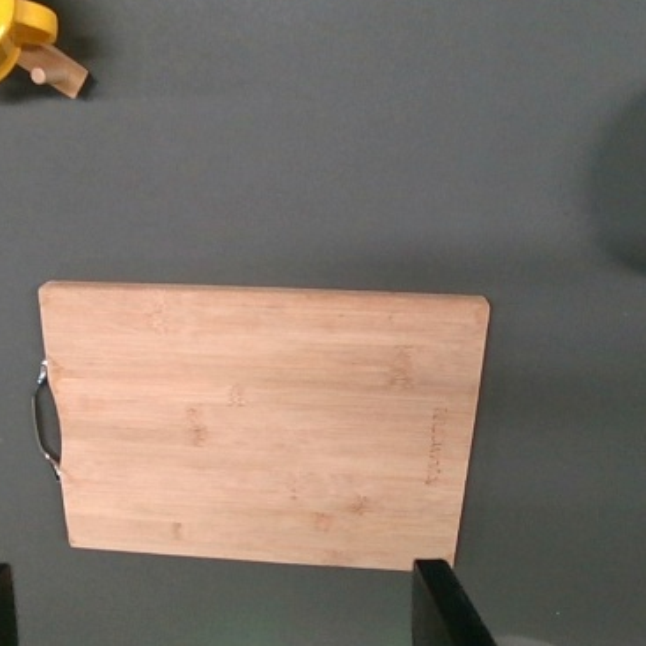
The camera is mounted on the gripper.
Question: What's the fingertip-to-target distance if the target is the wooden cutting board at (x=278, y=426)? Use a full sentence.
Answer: The separation between the fingertips and the wooden cutting board at (x=278, y=426) measures 14.5 inches.

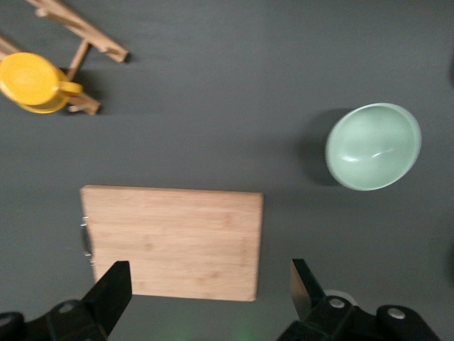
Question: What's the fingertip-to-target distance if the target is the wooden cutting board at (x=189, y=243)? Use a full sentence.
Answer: The separation between the fingertips and the wooden cutting board at (x=189, y=243) measures 14.8 inches.

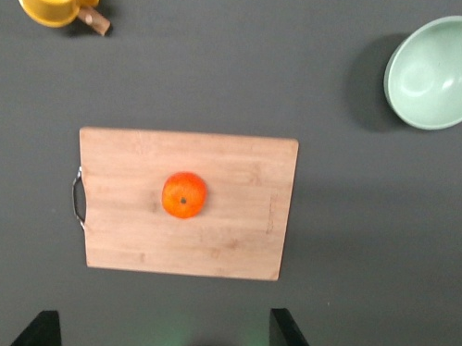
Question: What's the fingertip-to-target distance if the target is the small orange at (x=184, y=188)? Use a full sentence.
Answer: The separation between the fingertips and the small orange at (x=184, y=188) measures 14.0 inches.

